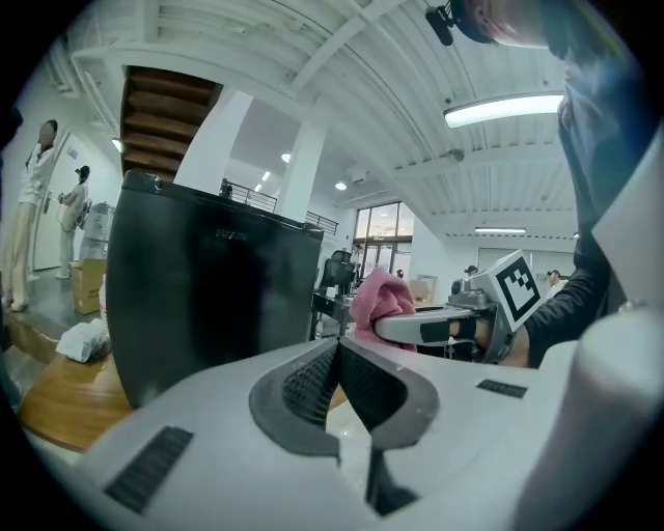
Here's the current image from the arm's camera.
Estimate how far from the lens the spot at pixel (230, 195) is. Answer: about 5.65 m
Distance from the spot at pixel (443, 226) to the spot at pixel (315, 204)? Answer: about 5.62 m
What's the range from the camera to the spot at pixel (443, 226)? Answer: about 3.91 m
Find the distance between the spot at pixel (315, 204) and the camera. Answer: about 7.41 m
